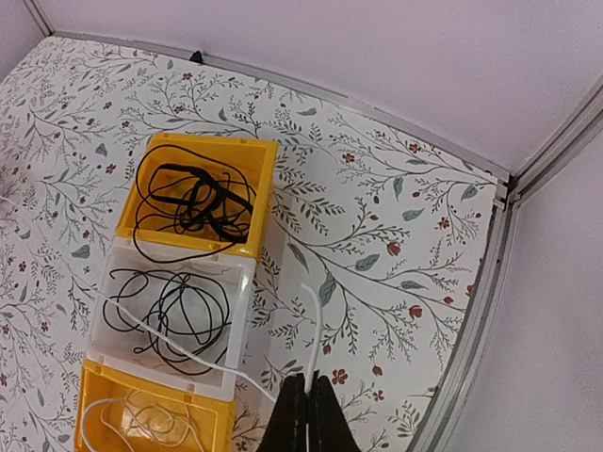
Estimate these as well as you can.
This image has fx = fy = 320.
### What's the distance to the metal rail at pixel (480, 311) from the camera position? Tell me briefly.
Looks like 12.8 inches.

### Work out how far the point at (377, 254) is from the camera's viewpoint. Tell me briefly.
Roughly 13.6 inches from the viewpoint.

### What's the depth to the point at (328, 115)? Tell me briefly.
It's about 16.6 inches away.

